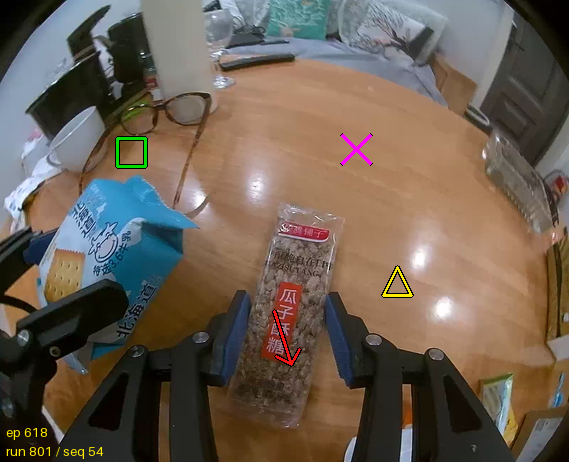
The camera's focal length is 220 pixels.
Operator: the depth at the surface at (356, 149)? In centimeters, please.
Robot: About 19.4 cm.
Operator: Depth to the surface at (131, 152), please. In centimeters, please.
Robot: About 19.5 cm.
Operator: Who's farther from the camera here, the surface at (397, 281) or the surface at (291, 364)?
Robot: The surface at (397, 281).
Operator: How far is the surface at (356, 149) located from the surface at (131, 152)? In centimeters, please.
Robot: About 25.0 cm.
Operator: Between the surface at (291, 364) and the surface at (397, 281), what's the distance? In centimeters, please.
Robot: About 8.9 cm.
